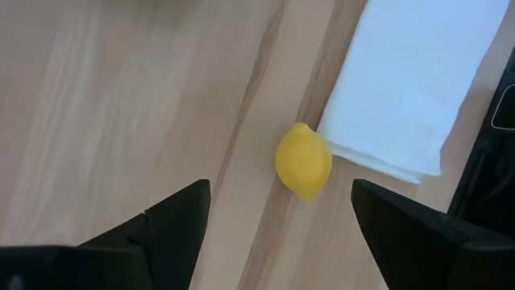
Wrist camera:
What width must the gripper clear to close on the yellow lemon? Tell me briefly. Answer: Around 4.4 centimetres, I'd say.
